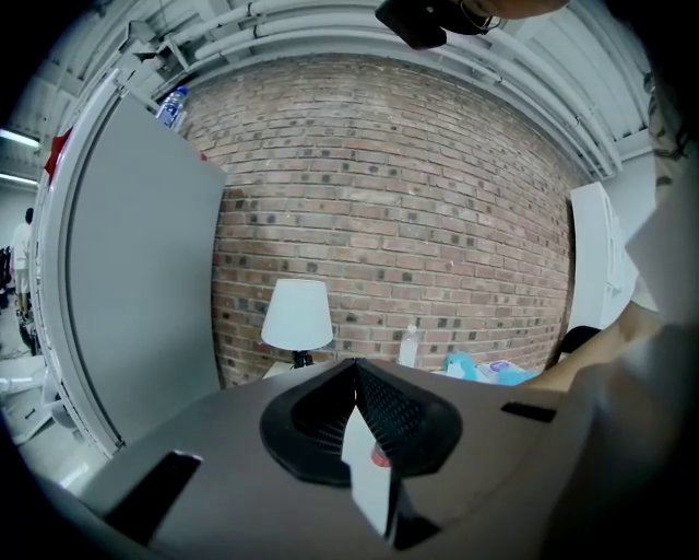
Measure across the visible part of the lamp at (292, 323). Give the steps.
Actual size ~ 18.5 cm
Edge pixels: (263, 323), (330, 323)
Size in pixels = 330 - 263 = 67 px
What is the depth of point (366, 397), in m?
0.088
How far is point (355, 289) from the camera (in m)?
0.612
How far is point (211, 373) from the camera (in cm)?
50.3
